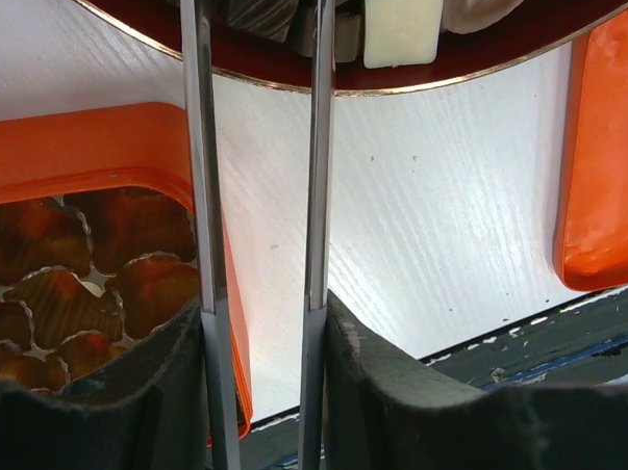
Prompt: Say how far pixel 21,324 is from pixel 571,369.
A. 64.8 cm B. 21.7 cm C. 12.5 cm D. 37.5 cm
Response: D. 37.5 cm

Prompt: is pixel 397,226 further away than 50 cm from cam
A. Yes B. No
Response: B. No

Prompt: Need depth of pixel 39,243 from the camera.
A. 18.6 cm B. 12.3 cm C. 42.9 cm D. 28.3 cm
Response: A. 18.6 cm

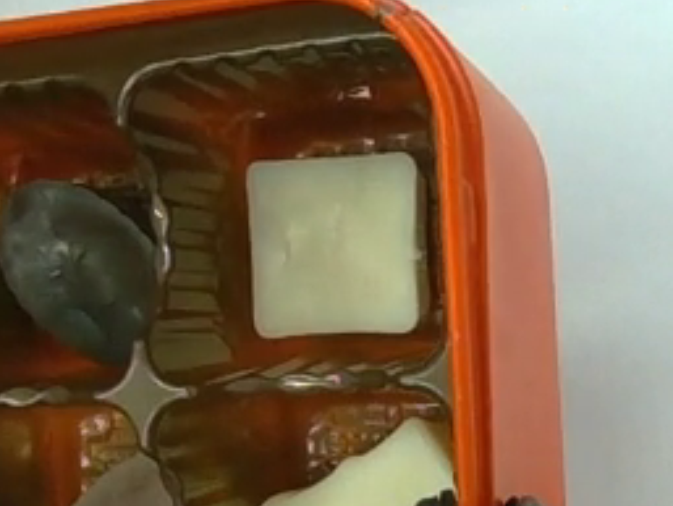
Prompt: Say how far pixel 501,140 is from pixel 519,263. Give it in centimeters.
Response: 1.7 cm.

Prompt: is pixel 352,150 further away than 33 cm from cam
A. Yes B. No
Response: B. No

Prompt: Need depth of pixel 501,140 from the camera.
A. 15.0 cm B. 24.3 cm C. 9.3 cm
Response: A. 15.0 cm

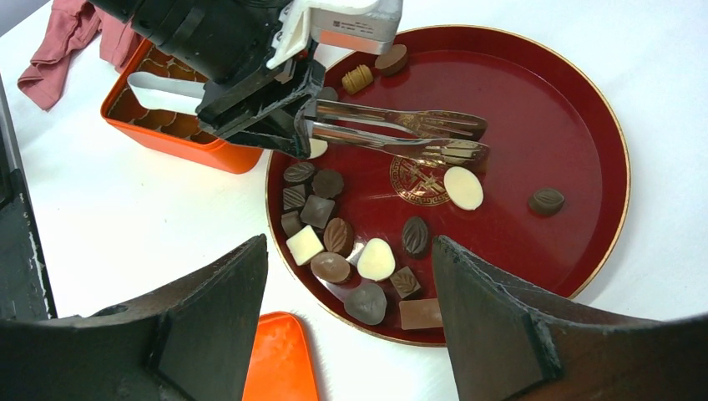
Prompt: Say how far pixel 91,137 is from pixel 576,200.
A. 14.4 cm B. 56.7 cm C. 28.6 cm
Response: B. 56.7 cm

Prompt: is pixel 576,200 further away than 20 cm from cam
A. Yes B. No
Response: A. Yes

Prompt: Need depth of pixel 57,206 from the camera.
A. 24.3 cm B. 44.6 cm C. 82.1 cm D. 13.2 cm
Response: B. 44.6 cm

